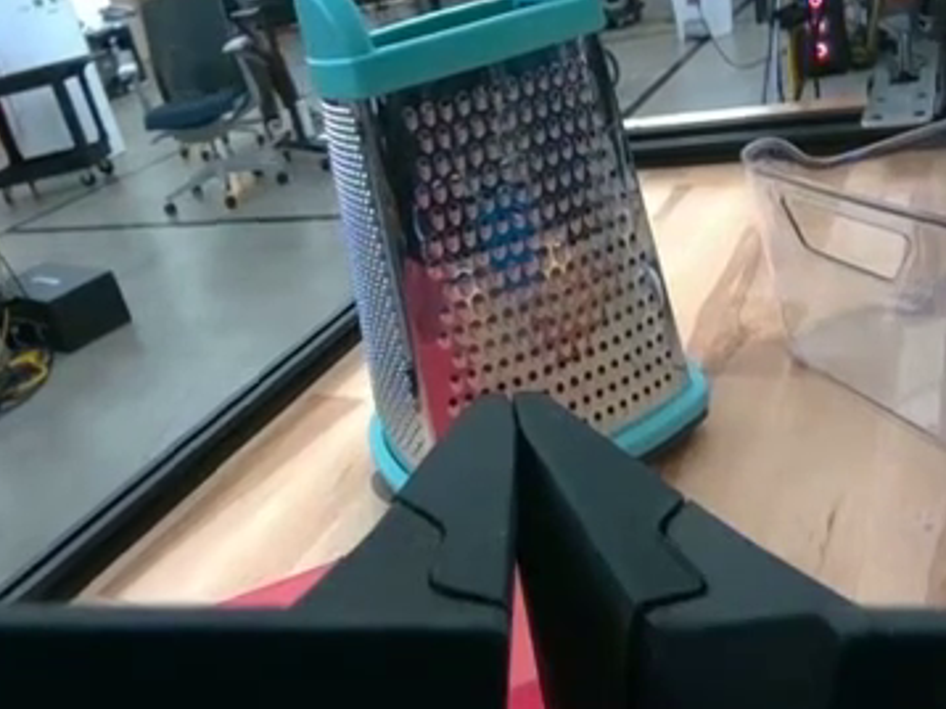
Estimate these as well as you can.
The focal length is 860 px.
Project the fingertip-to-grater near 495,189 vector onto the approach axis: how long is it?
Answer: 220 mm
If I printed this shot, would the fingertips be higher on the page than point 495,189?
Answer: no
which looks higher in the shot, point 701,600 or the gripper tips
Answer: the gripper tips
